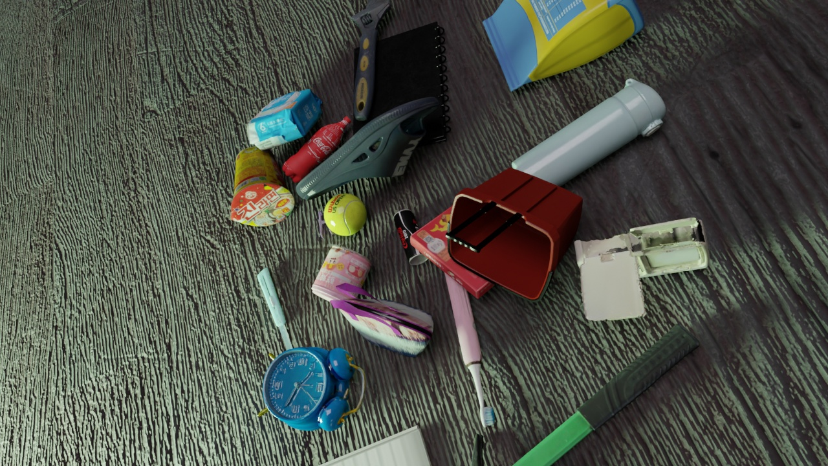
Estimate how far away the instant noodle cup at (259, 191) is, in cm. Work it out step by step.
Edge pixels: (254, 146), (254, 226)
True span across the line of sight ≈ 13.5 cm
Span in the image = 226 - 146 = 80 px
Focal length ≈ 590 px
Depth = focal length · true span / span in the image = 590 · 13.5 / 80 = 99.6 cm
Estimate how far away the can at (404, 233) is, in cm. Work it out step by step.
Edge pixels: (400, 210), (420, 264)
True span across the line of sight ≈ 8.5 cm
Span in the image = √((420 - 400)² + (264 - 210)²) = 58 px
Depth = focal length · true span / span in the image = 590 · 8.5 / 58 = 86.5 cm
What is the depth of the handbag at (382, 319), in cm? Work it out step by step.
Edge pixels: (329, 301), (430, 339)
True span across the line of sight ≈ 14.0 cm
Span in the image = √((430 - 329)² + (339 - 301)²) = 108 px
Depth = focal length · true span / span in the image = 590 · 14.0 / 108 = 76.5 cm
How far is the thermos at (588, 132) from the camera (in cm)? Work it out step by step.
Edge pixels: (537, 178), (657, 92)
True span across the line of sight ≈ 20.0 cm
Span in the image = √((657 - 537)² + (178 - 92)²) = 148 px
Depth = focal length · true span / span in the image = 590 · 20.0 / 148 = 79.7 cm
